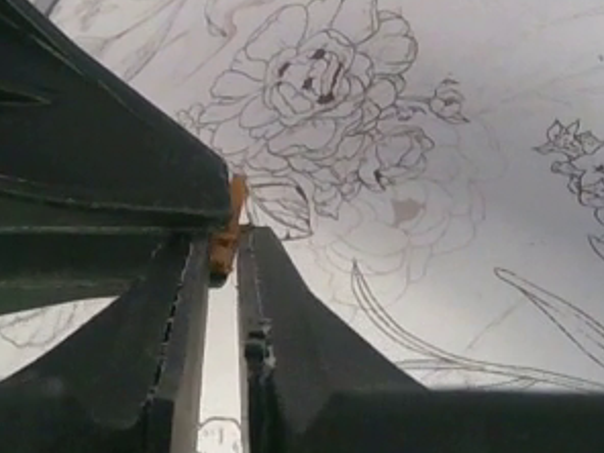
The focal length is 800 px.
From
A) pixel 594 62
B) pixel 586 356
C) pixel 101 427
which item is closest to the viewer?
pixel 101 427

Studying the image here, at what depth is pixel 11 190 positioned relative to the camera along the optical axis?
124 mm

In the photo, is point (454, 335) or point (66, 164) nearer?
point (66, 164)

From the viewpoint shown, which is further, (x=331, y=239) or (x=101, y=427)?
(x=331, y=239)

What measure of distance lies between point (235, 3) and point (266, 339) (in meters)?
0.37

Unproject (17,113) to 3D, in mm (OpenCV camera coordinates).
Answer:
(-50, -20, 137)

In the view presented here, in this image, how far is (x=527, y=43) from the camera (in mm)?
326

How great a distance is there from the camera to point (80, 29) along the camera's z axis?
504 mm

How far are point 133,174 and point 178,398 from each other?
0.07 metres

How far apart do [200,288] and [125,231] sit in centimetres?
2.7

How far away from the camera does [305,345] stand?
9.1 cm

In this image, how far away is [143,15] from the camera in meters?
0.47

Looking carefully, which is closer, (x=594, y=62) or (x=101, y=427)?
(x=101, y=427)

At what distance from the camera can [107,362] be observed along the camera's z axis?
83 millimetres

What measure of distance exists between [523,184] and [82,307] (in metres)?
0.21

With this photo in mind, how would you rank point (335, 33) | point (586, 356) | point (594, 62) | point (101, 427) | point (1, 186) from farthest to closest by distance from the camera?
point (335, 33), point (594, 62), point (586, 356), point (1, 186), point (101, 427)

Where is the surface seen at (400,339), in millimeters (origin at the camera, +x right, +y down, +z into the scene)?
(34, 39, 292)

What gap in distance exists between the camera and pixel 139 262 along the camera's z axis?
148 mm

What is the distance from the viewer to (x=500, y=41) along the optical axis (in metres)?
0.33

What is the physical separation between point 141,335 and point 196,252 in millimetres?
36

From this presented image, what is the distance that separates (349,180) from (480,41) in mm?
80

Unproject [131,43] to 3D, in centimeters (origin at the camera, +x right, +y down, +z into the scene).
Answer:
(-10.2, -10.9, 46.6)

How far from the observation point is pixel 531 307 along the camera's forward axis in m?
0.28
